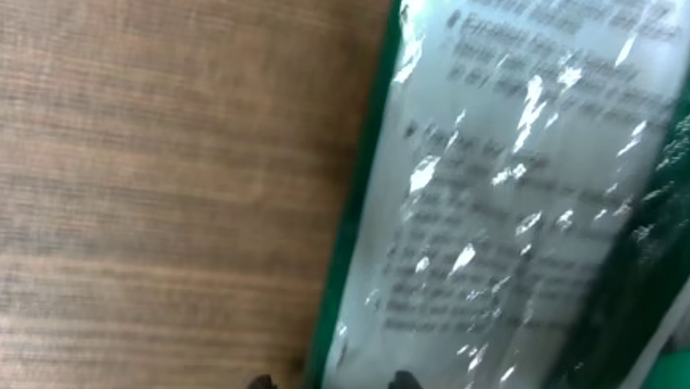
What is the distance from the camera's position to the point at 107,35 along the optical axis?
0.086 metres

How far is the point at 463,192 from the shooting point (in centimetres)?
9.6

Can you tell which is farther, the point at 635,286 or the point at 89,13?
the point at 635,286

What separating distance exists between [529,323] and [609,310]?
18 mm

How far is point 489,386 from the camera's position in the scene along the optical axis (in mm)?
108

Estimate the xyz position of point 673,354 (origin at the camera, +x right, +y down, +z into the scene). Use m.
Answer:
(0.071, 0.035, 0.110)

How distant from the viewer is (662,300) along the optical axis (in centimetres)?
10.7

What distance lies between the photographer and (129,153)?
0.091 meters

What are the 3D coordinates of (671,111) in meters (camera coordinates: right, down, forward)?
(0.063, -0.016, 0.100)

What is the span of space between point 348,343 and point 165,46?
0.064m

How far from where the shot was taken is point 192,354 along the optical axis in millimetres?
103

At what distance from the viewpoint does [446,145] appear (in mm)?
94

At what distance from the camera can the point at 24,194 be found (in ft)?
0.293

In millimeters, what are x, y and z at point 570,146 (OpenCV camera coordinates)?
(42, -9, 98)

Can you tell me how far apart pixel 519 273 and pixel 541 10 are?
0.049 m

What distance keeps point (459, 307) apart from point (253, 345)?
0.141ft

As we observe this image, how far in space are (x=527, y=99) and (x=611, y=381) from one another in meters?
0.065

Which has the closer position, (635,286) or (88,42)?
(88,42)

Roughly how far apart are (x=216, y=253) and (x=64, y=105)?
0.037 metres

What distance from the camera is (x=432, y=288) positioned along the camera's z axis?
0.326ft
